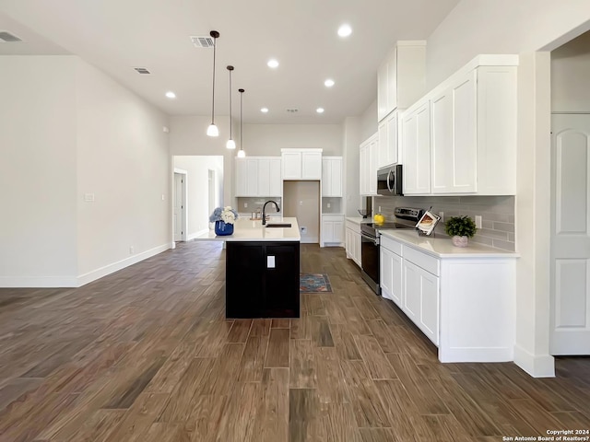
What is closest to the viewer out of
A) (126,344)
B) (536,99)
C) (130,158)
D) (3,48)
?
(536,99)

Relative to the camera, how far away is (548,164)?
6.86 feet

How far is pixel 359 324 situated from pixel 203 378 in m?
1.65

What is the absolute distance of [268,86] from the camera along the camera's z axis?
5434mm

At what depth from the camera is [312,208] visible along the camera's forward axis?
336 inches

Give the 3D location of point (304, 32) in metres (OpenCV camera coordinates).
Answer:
(0.12, -2.40, 3.70)

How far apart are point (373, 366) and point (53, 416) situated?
6.97 ft

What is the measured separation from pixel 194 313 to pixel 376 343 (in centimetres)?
203

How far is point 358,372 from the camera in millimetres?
2184

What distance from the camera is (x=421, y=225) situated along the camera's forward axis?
130 inches

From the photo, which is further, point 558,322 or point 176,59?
point 176,59

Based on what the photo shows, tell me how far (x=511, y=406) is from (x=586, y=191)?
1.73 metres

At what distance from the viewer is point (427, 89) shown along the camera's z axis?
12.8 feet

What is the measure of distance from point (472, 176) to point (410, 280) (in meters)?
1.13

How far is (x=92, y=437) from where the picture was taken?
1.57 metres

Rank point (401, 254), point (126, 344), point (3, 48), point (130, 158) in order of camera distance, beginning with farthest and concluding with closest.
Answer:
point (130, 158) → point (3, 48) → point (401, 254) → point (126, 344)

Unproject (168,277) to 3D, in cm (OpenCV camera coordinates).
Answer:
(-213, 95, 488)

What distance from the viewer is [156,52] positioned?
13.8 ft

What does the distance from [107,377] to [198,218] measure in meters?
8.36

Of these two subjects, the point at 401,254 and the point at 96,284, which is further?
the point at 96,284

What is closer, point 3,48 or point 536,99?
point 536,99

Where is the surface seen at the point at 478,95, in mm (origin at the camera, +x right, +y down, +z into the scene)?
(1434, -981, 2268)

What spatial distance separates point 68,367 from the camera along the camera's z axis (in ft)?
7.41
